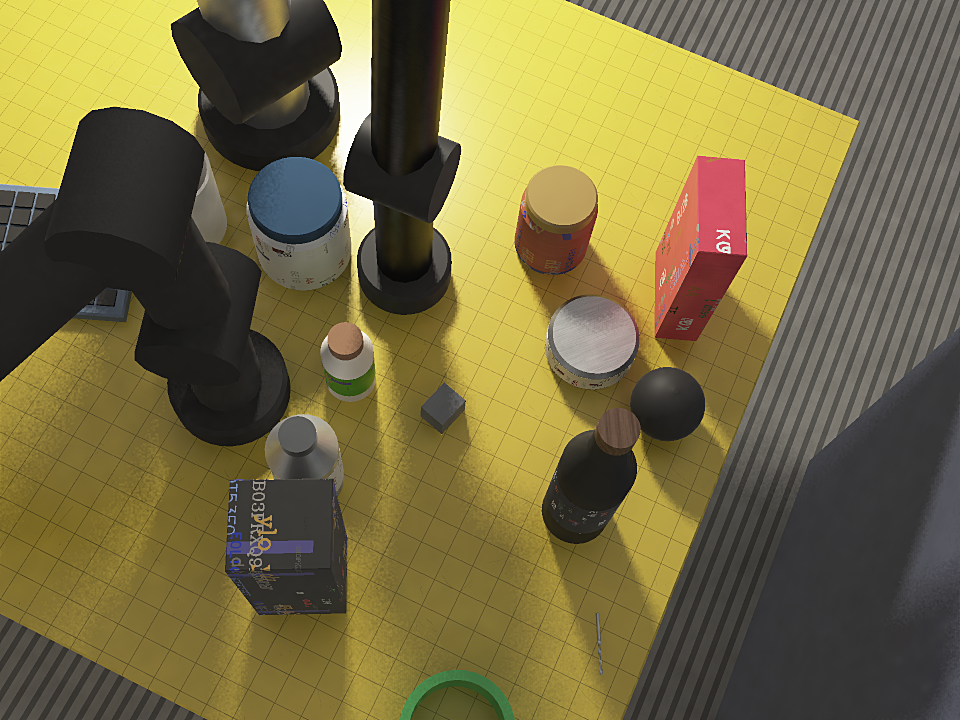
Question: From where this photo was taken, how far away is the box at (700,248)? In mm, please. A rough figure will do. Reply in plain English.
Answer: Around 900 millimetres.

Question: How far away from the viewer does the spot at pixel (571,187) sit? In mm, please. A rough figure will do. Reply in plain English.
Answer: Maybe 1008 millimetres.

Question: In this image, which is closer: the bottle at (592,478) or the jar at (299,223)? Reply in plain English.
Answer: Going with the bottle.

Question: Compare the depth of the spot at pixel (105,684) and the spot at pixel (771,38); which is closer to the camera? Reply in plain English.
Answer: The spot at pixel (105,684).

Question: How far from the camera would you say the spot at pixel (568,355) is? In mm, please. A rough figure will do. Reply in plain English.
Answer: Close to 1012 millimetres.

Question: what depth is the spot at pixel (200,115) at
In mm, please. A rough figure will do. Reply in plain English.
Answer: Close to 1090 millimetres.

